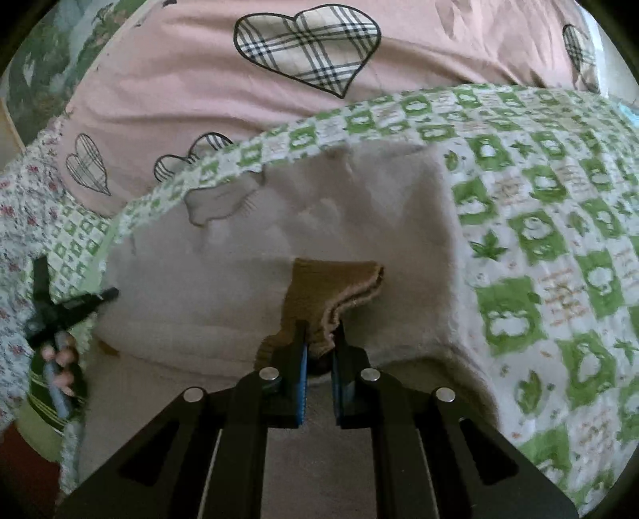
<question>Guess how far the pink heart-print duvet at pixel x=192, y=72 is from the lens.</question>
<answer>26.7 cm</answer>
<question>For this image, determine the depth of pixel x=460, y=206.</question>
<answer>16.4 cm</answer>
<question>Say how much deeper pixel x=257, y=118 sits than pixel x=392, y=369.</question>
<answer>22.5 cm</answer>
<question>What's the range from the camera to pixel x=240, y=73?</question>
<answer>28.2 cm</answer>
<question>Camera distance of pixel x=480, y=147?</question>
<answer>17.2 cm</answer>
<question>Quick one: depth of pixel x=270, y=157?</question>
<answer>31.6 cm</answer>
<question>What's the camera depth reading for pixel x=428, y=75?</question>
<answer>26.1 cm</answer>
